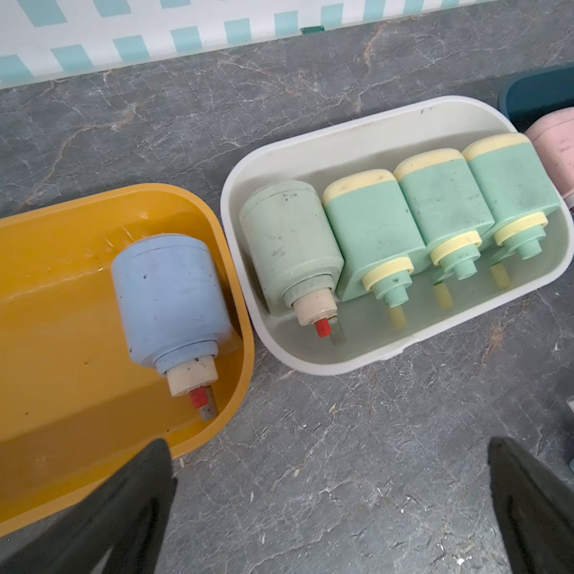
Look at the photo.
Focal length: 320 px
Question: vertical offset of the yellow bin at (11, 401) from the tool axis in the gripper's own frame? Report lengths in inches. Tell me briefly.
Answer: Go 3 inches down.

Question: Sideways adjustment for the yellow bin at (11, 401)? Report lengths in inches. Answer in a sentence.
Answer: The horizontal offset in the image from the tool tip to the yellow bin at (11, 401) is 9 inches left.

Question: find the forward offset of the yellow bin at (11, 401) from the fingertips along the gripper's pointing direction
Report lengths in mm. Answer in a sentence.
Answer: Along the tool axis, the yellow bin at (11, 401) sits beyond the tool tip by 101 millimetres.

